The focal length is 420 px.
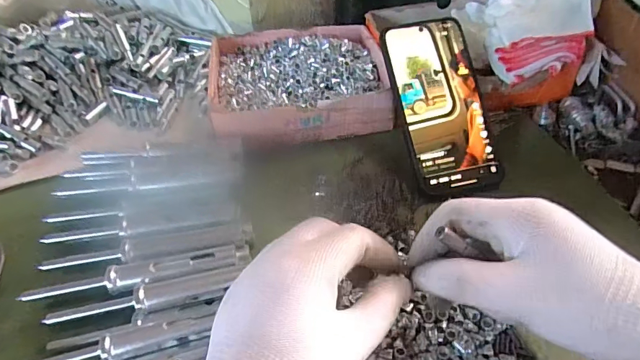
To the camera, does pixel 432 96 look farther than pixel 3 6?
No

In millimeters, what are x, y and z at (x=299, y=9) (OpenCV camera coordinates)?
(-24, -195, 484)

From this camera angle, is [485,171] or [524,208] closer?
[524,208]

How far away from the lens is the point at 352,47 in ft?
1.494

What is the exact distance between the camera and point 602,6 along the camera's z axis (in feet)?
1.285

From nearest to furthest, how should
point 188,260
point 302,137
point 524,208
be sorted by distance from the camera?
point 524,208 < point 188,260 < point 302,137

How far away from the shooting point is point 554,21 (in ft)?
1.147

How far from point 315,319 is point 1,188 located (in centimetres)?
37.1

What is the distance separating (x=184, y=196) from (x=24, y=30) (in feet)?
1.135

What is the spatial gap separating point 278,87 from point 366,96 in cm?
8.9

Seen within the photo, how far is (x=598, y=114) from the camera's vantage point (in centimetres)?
40.6

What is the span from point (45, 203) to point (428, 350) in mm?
346

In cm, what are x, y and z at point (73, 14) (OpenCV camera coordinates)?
(-30.6, -20.5, 52.3)

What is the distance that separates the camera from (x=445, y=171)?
36.2 cm

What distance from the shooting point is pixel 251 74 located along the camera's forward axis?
432 mm

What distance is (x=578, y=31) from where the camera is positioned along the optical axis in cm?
34.6

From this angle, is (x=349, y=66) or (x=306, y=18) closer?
(x=349, y=66)

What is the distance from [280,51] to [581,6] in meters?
0.283

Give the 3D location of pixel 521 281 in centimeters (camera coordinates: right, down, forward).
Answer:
(9.7, 4.9, 20.4)

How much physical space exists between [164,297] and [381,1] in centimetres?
41.0

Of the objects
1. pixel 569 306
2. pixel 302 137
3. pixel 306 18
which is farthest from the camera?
pixel 306 18

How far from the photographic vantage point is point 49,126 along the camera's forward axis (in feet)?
1.510

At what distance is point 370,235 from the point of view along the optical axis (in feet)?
0.762
